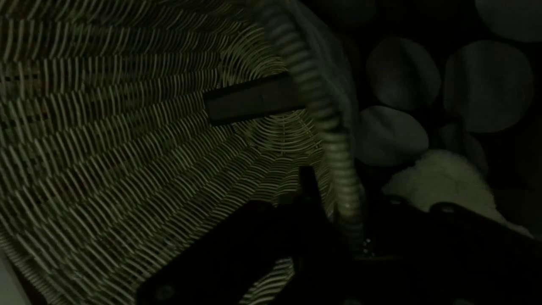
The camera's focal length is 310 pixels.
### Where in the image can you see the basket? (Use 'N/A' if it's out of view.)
127,140

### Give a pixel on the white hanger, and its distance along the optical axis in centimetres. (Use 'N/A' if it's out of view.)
N/A

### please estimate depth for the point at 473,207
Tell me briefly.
The point at 473,207 sits about 28.1 centimetres away.

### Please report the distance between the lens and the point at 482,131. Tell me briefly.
About 29.2 centimetres.

